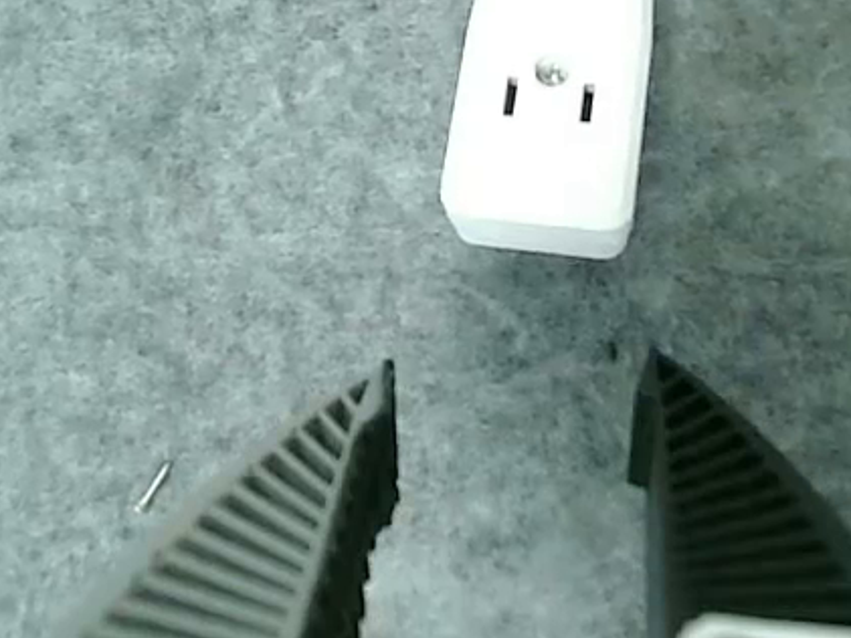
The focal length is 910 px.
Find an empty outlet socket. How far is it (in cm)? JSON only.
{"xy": [546, 99], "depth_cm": 13.9}
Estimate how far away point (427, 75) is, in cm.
16.5
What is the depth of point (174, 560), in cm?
8.9
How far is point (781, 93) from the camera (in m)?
0.16
